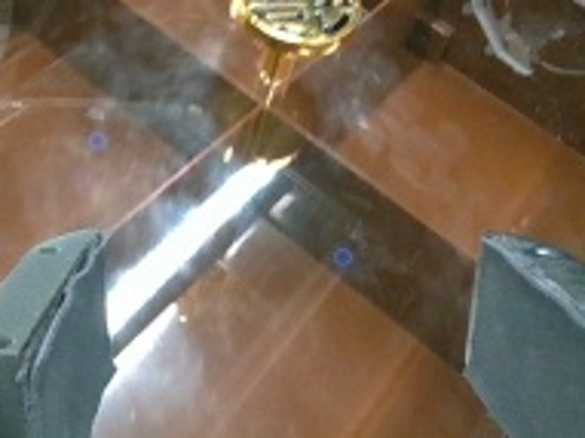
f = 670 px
the spot at pixel (558, 148) camera depth (mm)	284
the spot at pixel (41, 35) z distance from camera (mm)	253
the spot at pixel (130, 396) z distance from camera (mm)	193
the spot at pixel (225, 102) distance to camera (mm)	227
camera depth of the spot at pixel (231, 96) (mm)	224
